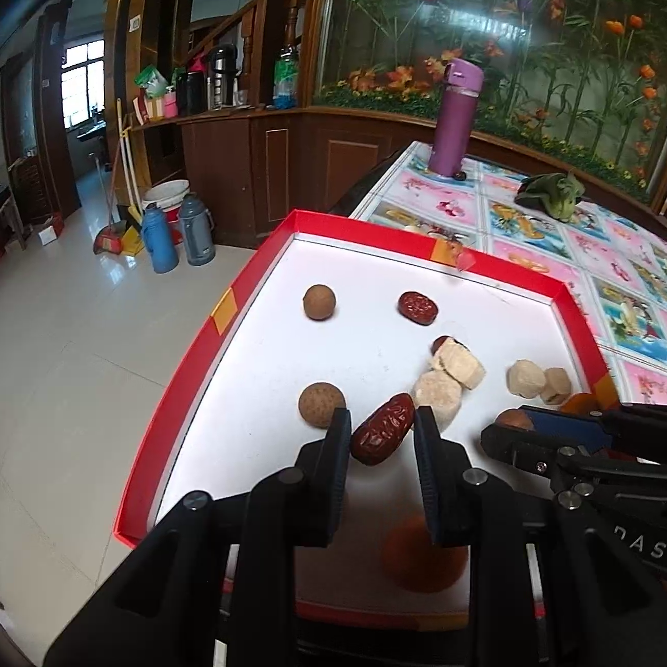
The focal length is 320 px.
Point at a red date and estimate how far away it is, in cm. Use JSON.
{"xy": [381, 434], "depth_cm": 10.7}
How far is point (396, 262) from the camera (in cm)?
25.8
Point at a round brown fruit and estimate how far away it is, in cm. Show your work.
Pixel: (319, 399)
Endpoints: (305, 420), (335, 386)
Size in the image = sqrt((335 - 305)**2 + (420 - 386)**2) = 45 px
Actual size ~ 2.1 cm
Depth = focal length * actual size / size in the image = 320 * 2.1 / 45 = 14.9 cm
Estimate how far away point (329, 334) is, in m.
0.191
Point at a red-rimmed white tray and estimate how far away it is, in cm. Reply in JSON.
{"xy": [224, 425], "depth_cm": 13.9}
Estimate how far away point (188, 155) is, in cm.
111.1
